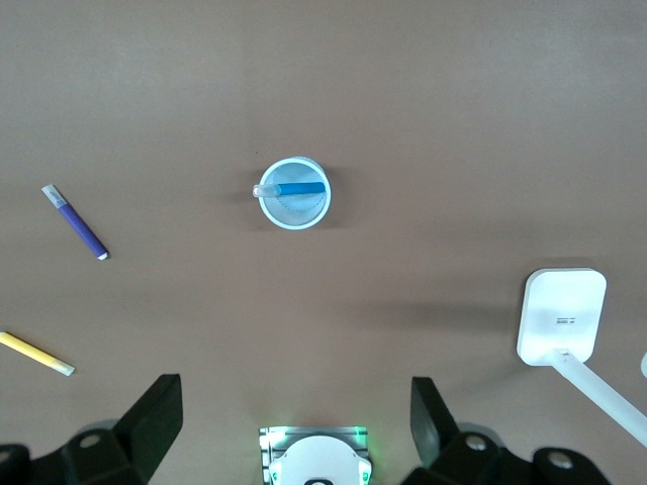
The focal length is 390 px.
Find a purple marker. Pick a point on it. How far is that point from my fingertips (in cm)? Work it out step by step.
Where the fingertips would meet: at (300, 386), depth ≈ 16.4 cm
Purple marker: at (66, 209), depth ≈ 58.6 cm
Forward = object depth − fingertip depth = 58.6 − 16.4 = 42.2 cm
Right of the fingertips ≈ -38.2 cm
Down from the fingertips ≈ -11.2 cm
Straight-line distance = √(forward² + right² + down²) = √(42.2² + (-38.2)² + (-11.2)²) = 58.0 cm
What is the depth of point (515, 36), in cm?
52.0
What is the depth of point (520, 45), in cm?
52.3
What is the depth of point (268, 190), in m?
0.49
